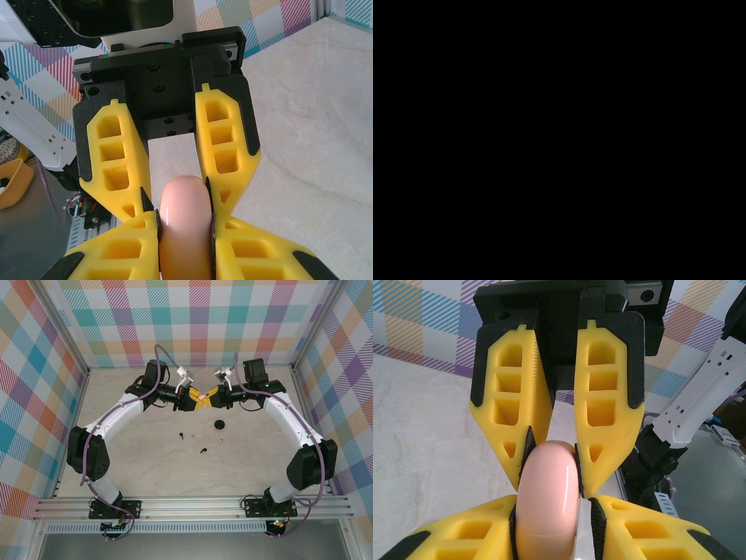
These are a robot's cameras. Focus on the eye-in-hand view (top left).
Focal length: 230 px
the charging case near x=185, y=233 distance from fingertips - 1.6 centimetres
